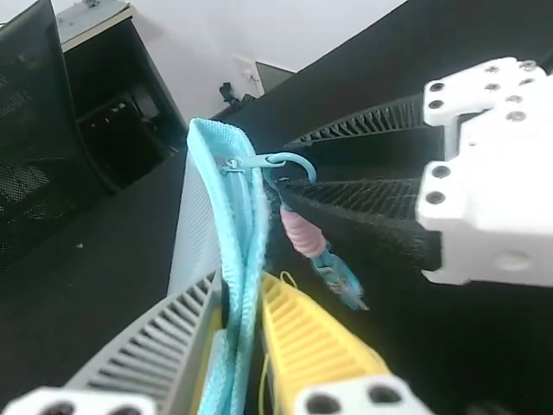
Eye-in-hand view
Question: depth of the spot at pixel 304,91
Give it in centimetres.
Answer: The camera is 58.2 centimetres from the spot at pixel 304,91.

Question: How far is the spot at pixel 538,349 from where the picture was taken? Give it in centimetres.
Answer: I'd estimate 24.4 centimetres.

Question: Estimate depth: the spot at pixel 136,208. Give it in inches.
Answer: Roughly 20.3 inches.

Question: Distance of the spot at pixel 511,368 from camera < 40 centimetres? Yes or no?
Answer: Yes

